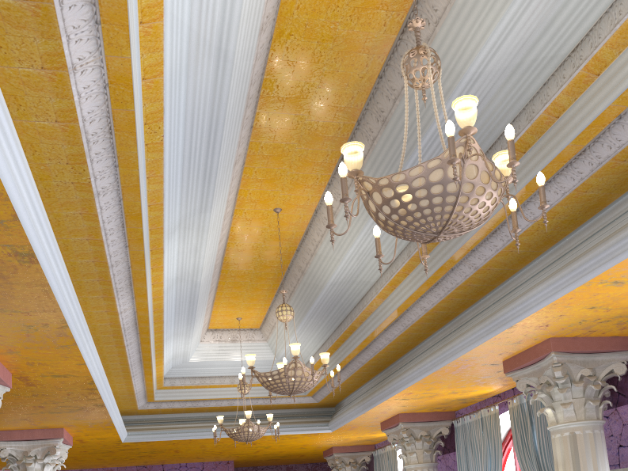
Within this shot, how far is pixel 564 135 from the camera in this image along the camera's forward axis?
4.88 metres

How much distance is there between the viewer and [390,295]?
808cm

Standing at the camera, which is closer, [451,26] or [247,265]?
[451,26]

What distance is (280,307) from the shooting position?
7293 mm

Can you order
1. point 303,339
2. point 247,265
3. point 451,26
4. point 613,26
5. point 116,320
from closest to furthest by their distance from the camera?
point 613,26 → point 451,26 → point 116,320 → point 247,265 → point 303,339

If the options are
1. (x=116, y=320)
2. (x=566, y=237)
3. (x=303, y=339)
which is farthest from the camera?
(x=303, y=339)

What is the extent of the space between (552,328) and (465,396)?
12.4ft

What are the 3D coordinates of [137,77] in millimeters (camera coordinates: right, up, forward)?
(-985, 838, 4196)

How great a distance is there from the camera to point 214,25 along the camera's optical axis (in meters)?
4.47

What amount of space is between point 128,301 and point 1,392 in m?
1.53

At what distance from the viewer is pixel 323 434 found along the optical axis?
13.2 m

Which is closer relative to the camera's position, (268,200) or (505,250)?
(505,250)

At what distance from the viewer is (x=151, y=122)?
4.64m

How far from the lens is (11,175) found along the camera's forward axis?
3442 millimetres

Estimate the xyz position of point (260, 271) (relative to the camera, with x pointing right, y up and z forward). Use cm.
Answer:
(-73, -49, 947)

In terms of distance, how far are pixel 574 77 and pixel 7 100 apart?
328 cm

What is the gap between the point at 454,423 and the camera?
11.3 metres

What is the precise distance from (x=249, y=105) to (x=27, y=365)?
3.23 metres

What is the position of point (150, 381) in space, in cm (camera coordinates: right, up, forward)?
(-256, -222, 1046)

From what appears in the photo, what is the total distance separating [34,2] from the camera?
128 inches

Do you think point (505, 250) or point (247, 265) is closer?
point (505, 250)

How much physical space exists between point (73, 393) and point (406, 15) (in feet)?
17.7

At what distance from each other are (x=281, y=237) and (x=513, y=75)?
159 inches
